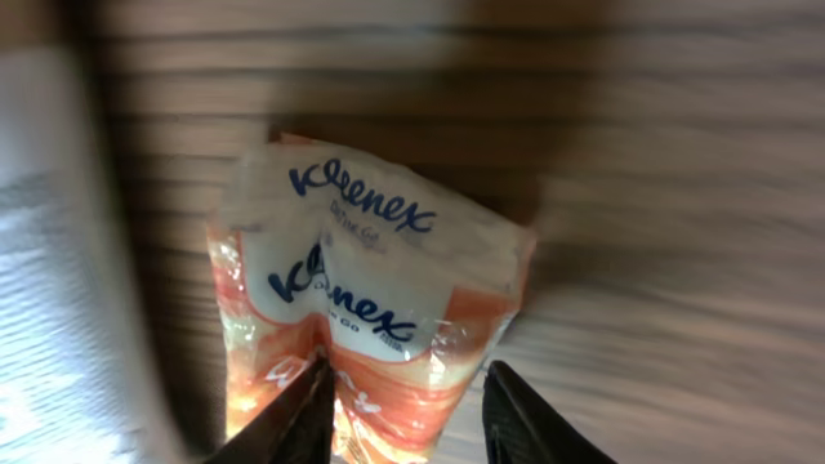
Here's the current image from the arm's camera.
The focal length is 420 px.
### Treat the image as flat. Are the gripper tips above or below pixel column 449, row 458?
Above

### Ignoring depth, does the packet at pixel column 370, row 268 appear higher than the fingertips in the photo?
Yes

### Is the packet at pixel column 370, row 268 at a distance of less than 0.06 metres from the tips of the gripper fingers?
Yes

